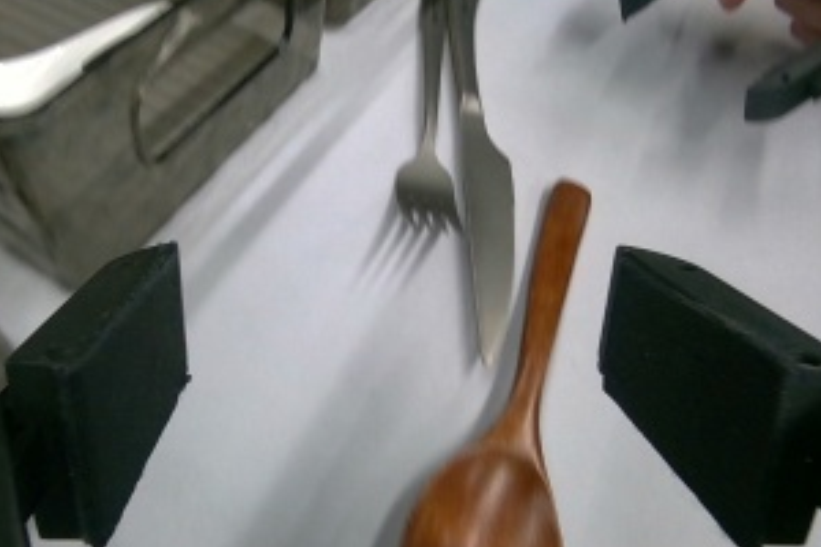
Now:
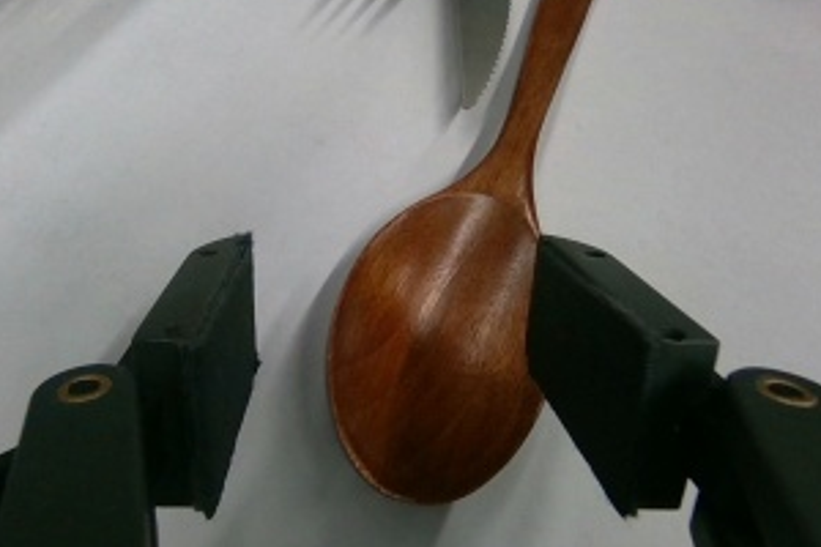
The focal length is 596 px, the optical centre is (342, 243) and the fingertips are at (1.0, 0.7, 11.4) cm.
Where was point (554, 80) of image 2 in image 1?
[551, 336]
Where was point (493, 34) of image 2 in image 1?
[502, 290]
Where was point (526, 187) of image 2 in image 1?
[535, 438]
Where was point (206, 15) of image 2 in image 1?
[278, 279]
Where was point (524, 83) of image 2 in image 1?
[528, 338]
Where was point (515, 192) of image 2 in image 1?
[527, 444]
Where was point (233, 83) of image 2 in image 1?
[302, 341]
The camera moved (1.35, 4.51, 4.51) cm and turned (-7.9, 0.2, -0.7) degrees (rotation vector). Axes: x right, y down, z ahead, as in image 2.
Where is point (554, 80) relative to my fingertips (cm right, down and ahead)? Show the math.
Match in image 1: (551, 336)
Lens distortion: small
With the camera's turn undone = (551, 336) rotated by (7.9, -0.2, 0.7) degrees = (546, 256)
Parallax in y = 256 − 80 = 176 px
Pixels from centre = 256 − 243 = 13 px
Depth = (focal length × move down − pixels from centre × move ahead) ÷ parallax = (596 × 4.51 − 13 × 4.51) ÷ 176 = (2687.96 − 58.63) ÷ 176 = 2629.33 ÷ 176 = 14.9 cm
Right of the camera = (x − centre x) × depth ÷ focal length = (554 − 342) × 14.9 ÷ 596 = 5.3 cm
Down from the camera = (y − centre y) × depth ÷ focal length = (80 − 243) × 14.9 ÷ 596 = -4.1 cm
Offset = (right, down, depth) − fingertips = (5.3, -4.1, 14.9) − (1.0, 0.7, 11.4) = (4.3, -4.8, 3.5) cm
Between the fingers? no
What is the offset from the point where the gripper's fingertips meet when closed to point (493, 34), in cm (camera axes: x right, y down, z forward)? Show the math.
Match in image 1: (502, 290)
Lens distortion: small
With the camera's turn undone = (502, 290) rotated by (7.9, -0.2, 0.7) degrees = (499, 210)
Parallax in y = 210 − 34 = 176 px
Pixels from centre = 210 − 243 = -33 px
Depth = (focal length × move down − pixels from centre × move ahead) ÷ parallax = (596 × 4.51 − (-33) × 4.51) ÷ 176 = (2687.96 − (-148.83)) ÷ 176 = 2836.79 ÷ 176 = 16.1 cm
Right of the camera = (x − centre x) × depth ÷ focal length = (493 − 342) × 16.1 ÷ 596 = 4.1 cm
Down from the camera = (y − centre y) × depth ÷ focal length = (34 − 243) × 16.1 ÷ 596 = -5.6 cm
Offset = (right, down, depth) − fingertips = (4.1, -5.6, 16.1) − (1.0, 0.7, 11.4) = (3.1, -6.3, 4.7) cm
Between the fingers? no
